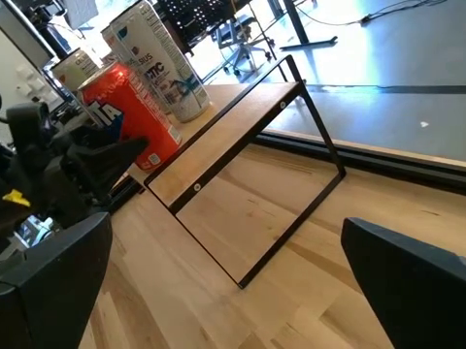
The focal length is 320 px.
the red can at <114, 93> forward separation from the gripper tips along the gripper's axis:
23.9 cm
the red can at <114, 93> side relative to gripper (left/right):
left
